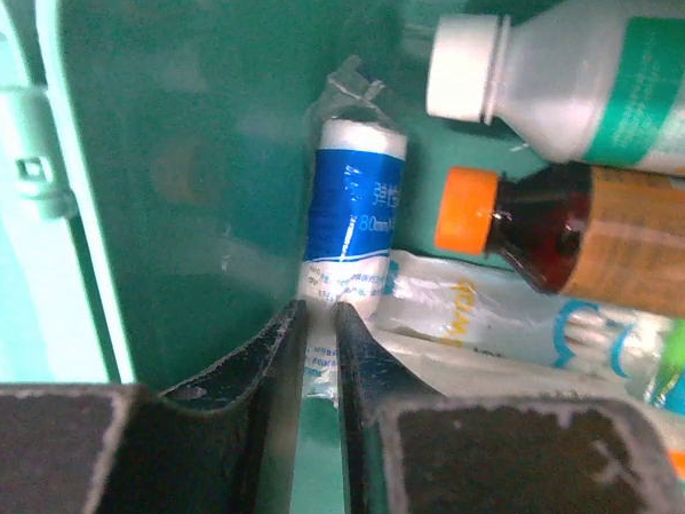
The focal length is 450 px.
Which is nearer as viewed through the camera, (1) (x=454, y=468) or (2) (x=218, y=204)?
(1) (x=454, y=468)

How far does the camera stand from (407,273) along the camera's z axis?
0.179 metres

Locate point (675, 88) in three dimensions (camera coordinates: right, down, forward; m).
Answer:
(0.076, -0.039, 0.102)

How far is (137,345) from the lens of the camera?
85 millimetres

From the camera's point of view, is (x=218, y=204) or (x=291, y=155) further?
(x=291, y=155)

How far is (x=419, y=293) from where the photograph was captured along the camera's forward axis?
0.582 ft

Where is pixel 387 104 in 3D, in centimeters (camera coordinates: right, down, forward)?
(1.6, -5.5, 16.1)

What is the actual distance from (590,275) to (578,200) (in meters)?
0.021

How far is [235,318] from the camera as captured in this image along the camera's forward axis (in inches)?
4.85

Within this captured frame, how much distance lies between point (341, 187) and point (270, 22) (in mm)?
49

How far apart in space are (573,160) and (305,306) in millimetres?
91

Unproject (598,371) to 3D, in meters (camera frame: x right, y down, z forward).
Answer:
(0.095, 0.042, 0.164)

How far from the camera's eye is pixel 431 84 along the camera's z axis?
12.6 centimetres

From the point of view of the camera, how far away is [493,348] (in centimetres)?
17.1

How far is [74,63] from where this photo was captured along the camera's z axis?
0.060 m

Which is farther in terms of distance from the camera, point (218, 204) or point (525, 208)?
point (525, 208)

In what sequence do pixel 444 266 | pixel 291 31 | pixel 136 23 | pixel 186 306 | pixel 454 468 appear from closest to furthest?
pixel 454 468 < pixel 136 23 < pixel 186 306 < pixel 291 31 < pixel 444 266

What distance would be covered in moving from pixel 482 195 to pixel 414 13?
68mm

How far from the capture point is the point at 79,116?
2.46 inches

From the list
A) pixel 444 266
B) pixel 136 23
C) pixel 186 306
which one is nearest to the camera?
pixel 136 23

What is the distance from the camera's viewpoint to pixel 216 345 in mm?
117

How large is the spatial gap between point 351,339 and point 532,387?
8.9cm

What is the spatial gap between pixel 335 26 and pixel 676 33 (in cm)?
9.8
